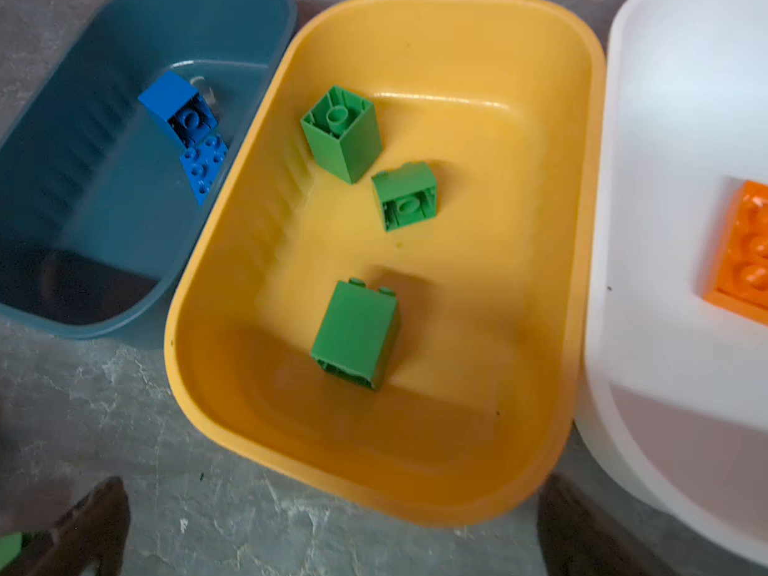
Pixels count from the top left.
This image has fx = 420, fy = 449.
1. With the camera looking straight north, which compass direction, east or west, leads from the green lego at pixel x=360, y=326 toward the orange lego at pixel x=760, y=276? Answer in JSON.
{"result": "east"}
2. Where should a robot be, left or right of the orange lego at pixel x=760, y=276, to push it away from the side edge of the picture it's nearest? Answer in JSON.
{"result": "right"}
